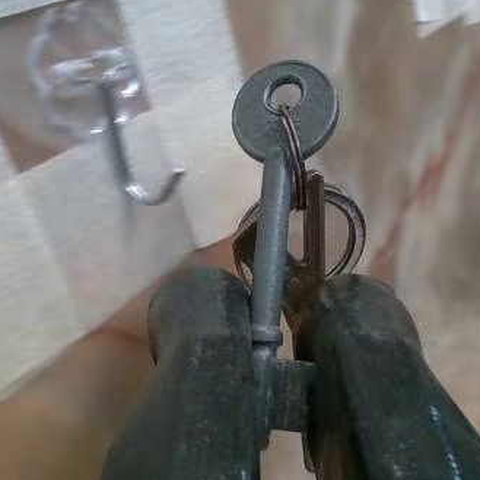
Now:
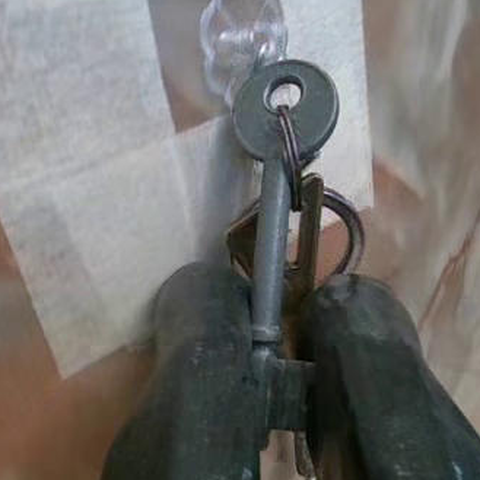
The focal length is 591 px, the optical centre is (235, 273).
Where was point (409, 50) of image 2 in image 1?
[290, 52]
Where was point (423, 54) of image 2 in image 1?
[308, 55]
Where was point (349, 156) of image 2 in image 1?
[234, 168]
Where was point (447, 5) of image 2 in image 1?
[328, 2]
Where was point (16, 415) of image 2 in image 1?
out of view
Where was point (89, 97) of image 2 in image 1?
out of view
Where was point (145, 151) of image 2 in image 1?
out of view
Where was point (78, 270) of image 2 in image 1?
out of view
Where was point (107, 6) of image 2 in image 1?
out of view
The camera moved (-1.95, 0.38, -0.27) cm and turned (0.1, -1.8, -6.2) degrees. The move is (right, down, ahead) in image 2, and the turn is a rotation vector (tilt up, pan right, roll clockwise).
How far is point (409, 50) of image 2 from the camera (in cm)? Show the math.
Same point in image 1: (290, 52)
Lens distortion: small
With the camera's turn undone = (290, 52) rotated by (-0.1, 1.8, 6.2) degrees = (332, 61)
Shift in x = 332 - 409 = -77 px
Pixels from centre = 332 - 235 = 97 px
Depth = (focal length · move right - pixels from centre · move ahead) / shift = (591 · (-1.95) - 97 · (-0.27)) / (-77) = (-1152.45 - (-26.19)) / (-77) = -1126.26 / (-77) = 14.6 cm
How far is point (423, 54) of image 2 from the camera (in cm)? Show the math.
Same point in image 1: (308, 55)
Lens distortion: small
With the camera's turn undone = (308, 55) rotated by (-0.1, 1.8, 6.2) degrees = (350, 65)
Shift in x = 350 - 423 = -73 px
Pixels from centre = 350 - 235 = 115 px
Depth = (focal length · move right - pixels from centre · move ahead) / shift = (591 · (-1.95) - 115 · (-0.27)) / (-73) = (-1152.45 - (-31.05)) / (-73) = -1121.4 / (-73) = 15.4 cm
